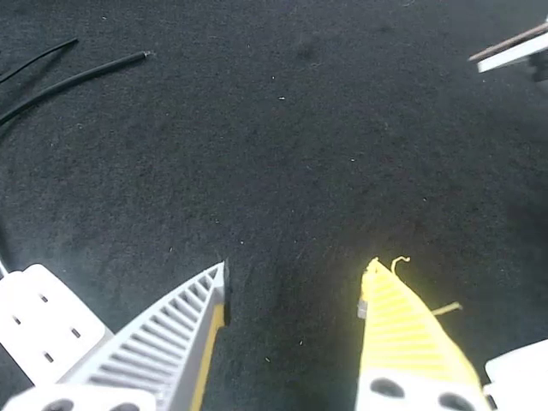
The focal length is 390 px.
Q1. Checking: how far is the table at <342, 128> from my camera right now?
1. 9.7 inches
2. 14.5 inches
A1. 1

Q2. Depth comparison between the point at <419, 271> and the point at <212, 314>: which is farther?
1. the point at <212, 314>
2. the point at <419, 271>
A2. 2

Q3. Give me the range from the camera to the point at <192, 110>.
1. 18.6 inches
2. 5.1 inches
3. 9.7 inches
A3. 3

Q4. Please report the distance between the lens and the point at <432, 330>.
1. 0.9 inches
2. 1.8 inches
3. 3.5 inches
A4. 3

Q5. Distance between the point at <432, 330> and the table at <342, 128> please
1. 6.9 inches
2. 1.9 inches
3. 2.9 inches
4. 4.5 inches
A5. 1

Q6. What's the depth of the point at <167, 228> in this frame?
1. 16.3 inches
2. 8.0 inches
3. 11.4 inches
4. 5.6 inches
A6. 2

